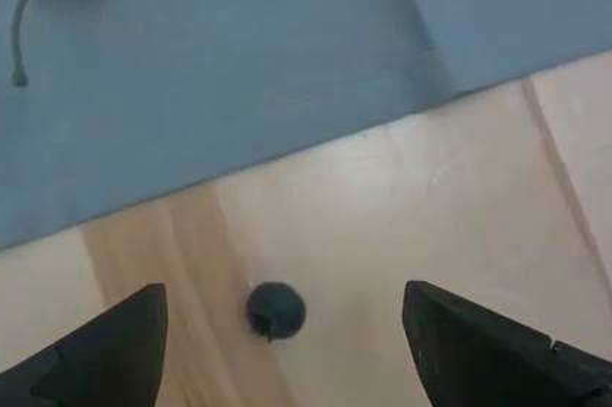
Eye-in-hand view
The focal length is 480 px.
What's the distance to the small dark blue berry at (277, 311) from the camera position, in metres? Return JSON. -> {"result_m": 0.119}
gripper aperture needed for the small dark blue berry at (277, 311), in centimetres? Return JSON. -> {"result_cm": 1.6}
